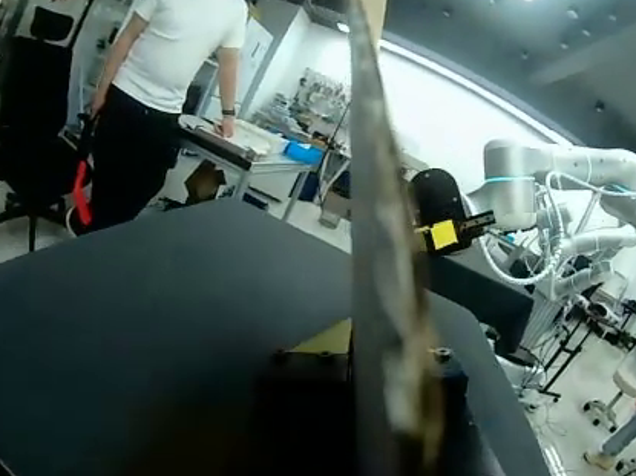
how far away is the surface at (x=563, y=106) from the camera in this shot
3.334 m

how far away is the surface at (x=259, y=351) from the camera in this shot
0.355 m

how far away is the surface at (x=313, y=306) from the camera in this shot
0.495 m

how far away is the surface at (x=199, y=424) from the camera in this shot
0.232 m

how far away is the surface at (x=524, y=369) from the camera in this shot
1.438 m

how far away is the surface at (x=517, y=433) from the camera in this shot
0.331 m

